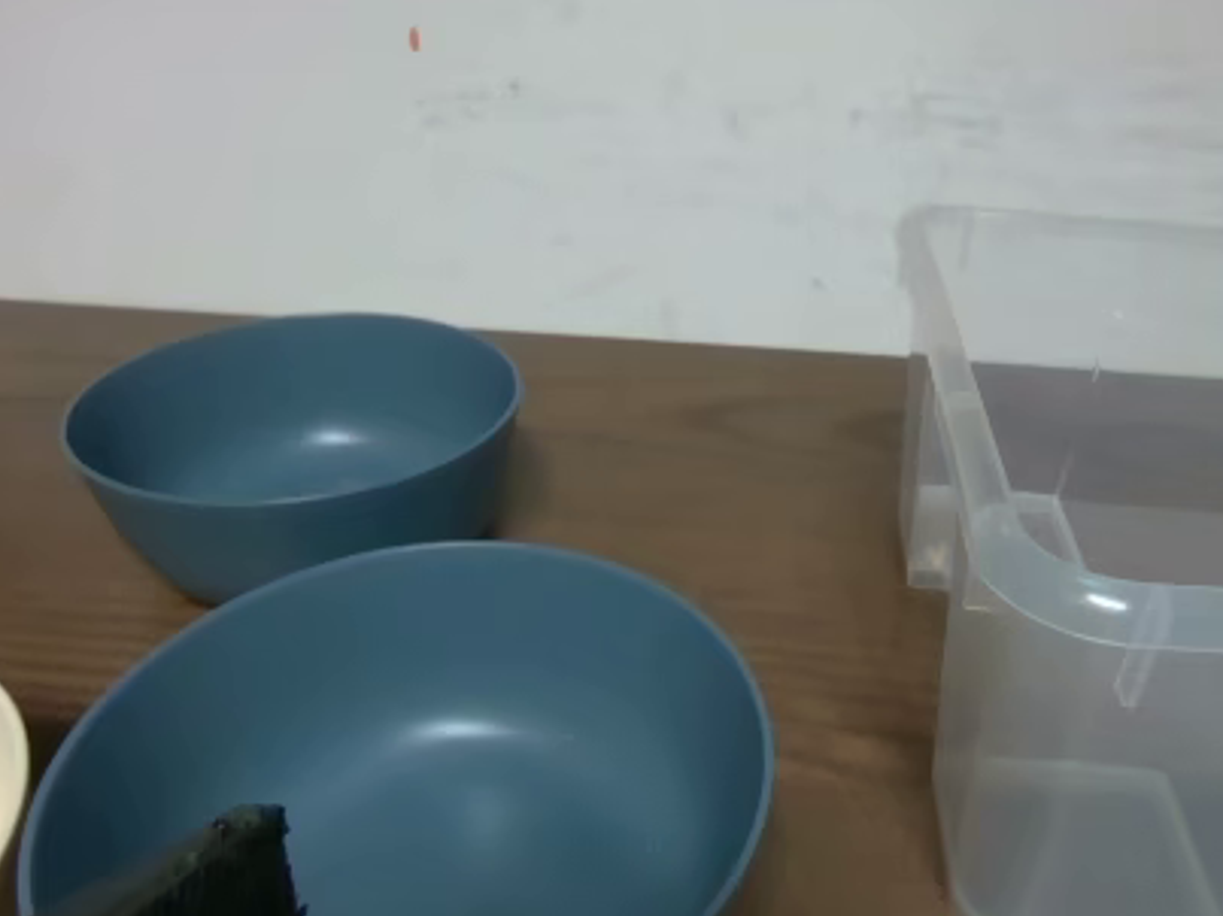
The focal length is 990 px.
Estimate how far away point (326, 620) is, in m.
0.296
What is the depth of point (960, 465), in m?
0.227
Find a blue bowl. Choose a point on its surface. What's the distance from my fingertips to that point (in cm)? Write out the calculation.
Where the fingertips would meet: at (735, 851), depth ≈ 9.5 cm
Blue bowl: at (289, 444), depth ≈ 46.1 cm
Forward = object depth − fingertip depth = 46.1 − 9.5 = 36.6 cm
Right of the fingertips ≈ -21.3 cm
Down from the fingertips ≈ -6.1 cm
Distance = √(forward² + right² + down²) = √(36.6² + (-21.3)² + (-6.1)²) = 42.8 cm
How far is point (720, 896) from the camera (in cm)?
20.4
